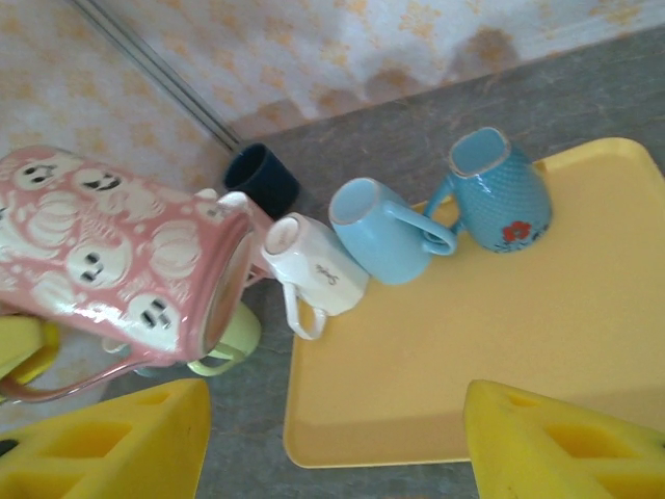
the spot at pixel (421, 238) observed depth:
41.6 centimetres
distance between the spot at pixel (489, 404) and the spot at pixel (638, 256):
32.8 centimetres
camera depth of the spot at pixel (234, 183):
63.5 centimetres
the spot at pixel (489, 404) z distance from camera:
7.8 centimetres
